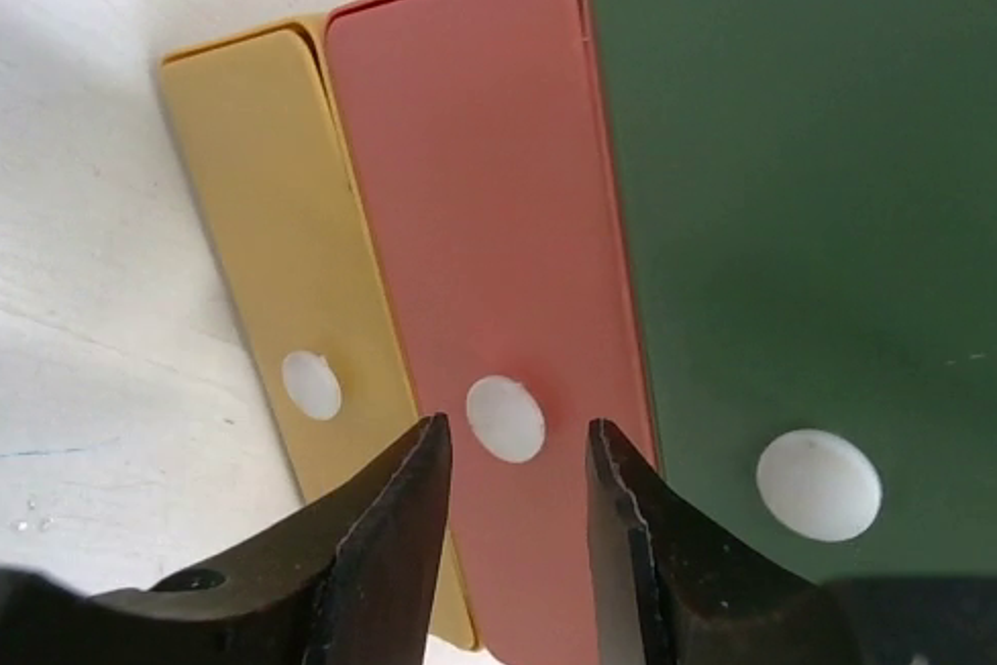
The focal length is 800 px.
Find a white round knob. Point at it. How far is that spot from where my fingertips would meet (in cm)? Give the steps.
Where the fingertips would meet: pixel (515, 435), depth ≈ 14.9 cm
White round knob: pixel (818, 482), depth ≈ 13.9 cm
Forward = object depth - fingertip depth = 13.9 - 14.9 = -1.0 cm
Right of the fingertips ≈ 5.3 cm
Down from the fingertips ≈ 0.7 cm
Straight-line distance = √(forward² + right² + down²) = √((-1.0)² + 5.3² + 0.7²) = 5.4 cm
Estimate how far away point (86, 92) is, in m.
0.210
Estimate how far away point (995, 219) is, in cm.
11.0
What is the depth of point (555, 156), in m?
0.152
